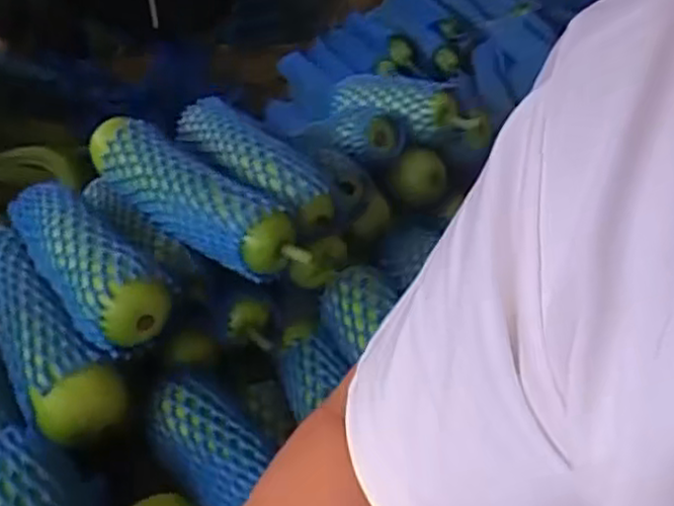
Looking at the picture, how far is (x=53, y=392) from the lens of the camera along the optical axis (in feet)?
1.86

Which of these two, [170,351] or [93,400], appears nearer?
[93,400]

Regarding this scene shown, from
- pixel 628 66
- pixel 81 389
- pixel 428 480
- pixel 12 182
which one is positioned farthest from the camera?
pixel 12 182

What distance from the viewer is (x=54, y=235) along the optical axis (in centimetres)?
62.8

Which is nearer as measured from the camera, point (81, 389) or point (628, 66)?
point (628, 66)

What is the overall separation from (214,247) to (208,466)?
0.18 metres

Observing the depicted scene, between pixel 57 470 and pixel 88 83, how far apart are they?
1187 millimetres

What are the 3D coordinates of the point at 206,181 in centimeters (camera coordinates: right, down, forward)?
(-11.2, -6.1, 63.3)

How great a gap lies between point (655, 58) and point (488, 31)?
3.618ft

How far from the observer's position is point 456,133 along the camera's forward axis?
789mm

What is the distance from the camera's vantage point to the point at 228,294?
0.67m

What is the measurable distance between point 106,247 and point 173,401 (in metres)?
0.14

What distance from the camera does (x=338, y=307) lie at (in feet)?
2.13

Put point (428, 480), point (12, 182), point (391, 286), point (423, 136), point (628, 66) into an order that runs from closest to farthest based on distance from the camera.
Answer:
1. point (628, 66)
2. point (428, 480)
3. point (391, 286)
4. point (423, 136)
5. point (12, 182)

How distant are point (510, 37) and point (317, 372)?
2.495 feet

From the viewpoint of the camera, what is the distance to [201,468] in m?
0.54

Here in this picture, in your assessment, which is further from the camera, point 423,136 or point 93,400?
point 423,136

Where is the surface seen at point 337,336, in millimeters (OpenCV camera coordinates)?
(0, 73, 645)

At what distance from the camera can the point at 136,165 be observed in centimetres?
68.3

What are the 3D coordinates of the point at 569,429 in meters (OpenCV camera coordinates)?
(0.060, 0.046, 0.195)

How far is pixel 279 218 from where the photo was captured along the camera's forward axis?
604 mm

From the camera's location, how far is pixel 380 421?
0.869 ft

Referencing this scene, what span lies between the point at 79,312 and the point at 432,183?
420 mm
